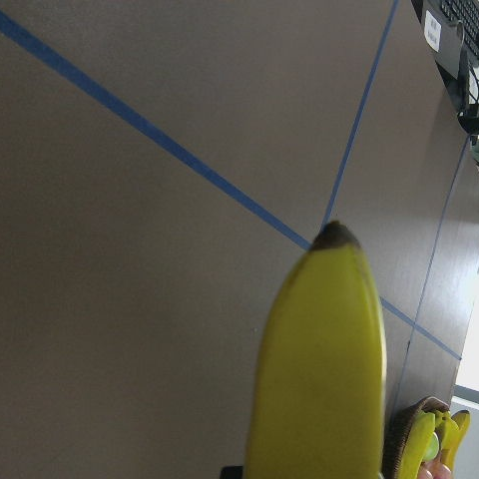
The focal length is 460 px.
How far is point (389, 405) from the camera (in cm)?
80.0
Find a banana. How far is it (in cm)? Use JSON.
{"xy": [316, 428], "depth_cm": 10.9}
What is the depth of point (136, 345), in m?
0.354
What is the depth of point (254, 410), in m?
0.117
